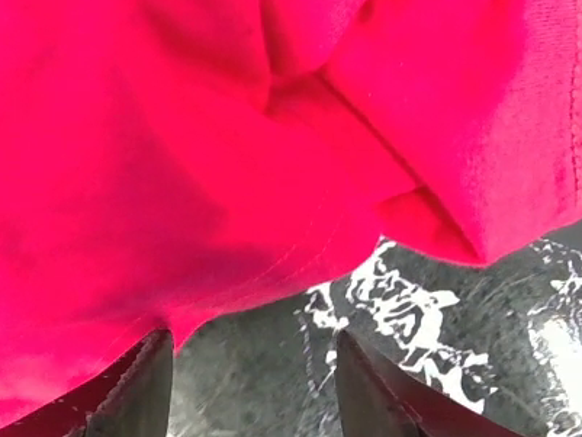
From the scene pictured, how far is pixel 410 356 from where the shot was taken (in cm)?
17.9

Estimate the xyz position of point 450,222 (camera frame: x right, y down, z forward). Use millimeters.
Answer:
(37, 1, 136)

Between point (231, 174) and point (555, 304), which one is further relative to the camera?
point (555, 304)

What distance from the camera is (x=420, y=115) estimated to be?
0.121 m

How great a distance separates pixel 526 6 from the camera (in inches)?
4.37

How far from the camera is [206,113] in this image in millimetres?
109

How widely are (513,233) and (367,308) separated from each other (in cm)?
5.5

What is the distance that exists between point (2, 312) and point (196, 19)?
0.237 ft

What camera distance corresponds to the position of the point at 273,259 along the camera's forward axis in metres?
0.117

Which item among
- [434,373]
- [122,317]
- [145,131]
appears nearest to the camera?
[145,131]

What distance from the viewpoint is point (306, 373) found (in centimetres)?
17.3

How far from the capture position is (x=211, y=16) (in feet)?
0.332

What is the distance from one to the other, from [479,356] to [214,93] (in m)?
0.127

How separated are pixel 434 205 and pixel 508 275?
5.6 cm

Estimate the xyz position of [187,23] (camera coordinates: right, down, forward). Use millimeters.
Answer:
(-18, -34, 101)

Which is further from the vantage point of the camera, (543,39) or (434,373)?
(434,373)

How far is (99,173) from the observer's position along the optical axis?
0.107 metres

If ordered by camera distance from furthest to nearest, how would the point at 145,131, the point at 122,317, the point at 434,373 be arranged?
the point at 434,373 → the point at 122,317 → the point at 145,131

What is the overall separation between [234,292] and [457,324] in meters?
0.089

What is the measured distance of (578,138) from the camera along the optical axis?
4.93 inches

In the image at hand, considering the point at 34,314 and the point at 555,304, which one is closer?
the point at 34,314

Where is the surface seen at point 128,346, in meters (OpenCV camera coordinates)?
(-0.040, 0.031, 0.135)

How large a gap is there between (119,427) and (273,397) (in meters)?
0.087
